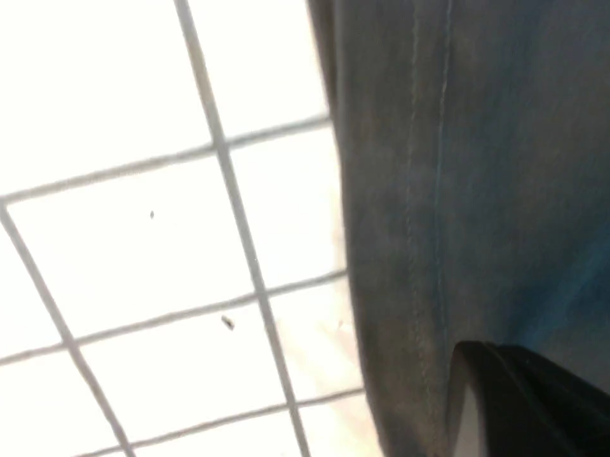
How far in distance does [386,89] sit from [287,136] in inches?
0.89

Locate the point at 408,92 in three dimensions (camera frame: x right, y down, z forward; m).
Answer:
(0.021, -0.028, 0.120)

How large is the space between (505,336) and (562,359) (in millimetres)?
18

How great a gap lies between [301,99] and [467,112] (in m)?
0.04

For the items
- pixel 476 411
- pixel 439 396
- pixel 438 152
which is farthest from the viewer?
pixel 439 396

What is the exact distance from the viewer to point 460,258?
13.8 cm

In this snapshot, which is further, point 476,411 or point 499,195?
point 499,195

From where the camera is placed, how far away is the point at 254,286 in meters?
0.14

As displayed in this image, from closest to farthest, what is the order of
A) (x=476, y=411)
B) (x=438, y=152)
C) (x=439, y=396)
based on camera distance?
1. (x=476, y=411)
2. (x=438, y=152)
3. (x=439, y=396)

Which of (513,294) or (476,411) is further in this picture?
(513,294)

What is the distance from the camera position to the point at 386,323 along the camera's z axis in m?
0.15

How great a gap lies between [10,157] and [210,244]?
0.149ft

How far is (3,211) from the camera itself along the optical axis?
4.73 inches

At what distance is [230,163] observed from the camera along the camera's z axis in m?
0.12

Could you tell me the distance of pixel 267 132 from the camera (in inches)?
4.76

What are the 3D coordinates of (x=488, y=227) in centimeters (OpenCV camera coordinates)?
(4.3, 0.0, 13.5)

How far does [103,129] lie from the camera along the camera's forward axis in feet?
0.38

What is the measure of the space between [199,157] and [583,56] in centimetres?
8.2

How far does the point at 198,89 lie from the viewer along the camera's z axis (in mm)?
114

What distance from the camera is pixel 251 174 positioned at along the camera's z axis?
0.12 m

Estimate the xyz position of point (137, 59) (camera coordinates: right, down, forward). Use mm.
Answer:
(-32, -32, 109)

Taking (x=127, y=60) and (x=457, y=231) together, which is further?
(x=457, y=231)

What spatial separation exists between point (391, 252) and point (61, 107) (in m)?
0.08
